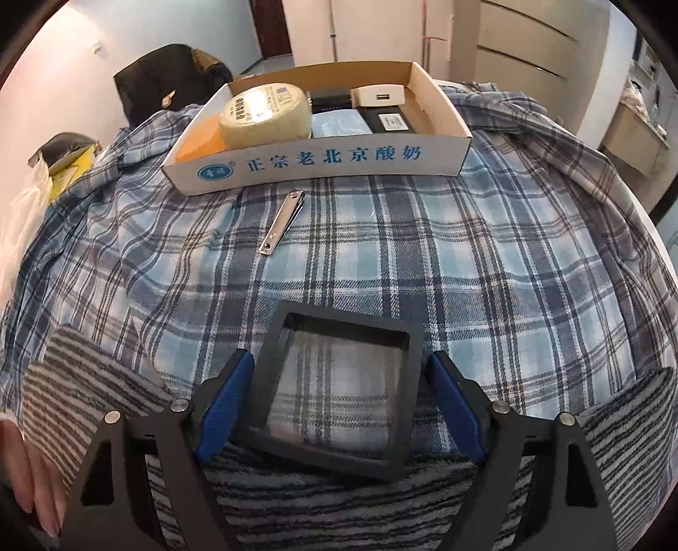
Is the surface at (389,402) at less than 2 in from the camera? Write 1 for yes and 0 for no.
0
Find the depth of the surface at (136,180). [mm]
It's 226 mm away.
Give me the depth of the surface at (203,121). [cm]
Approximately 19.1 cm.
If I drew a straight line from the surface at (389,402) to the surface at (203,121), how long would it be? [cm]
Close to 27.4 cm.
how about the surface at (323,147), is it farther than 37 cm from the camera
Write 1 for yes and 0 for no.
0
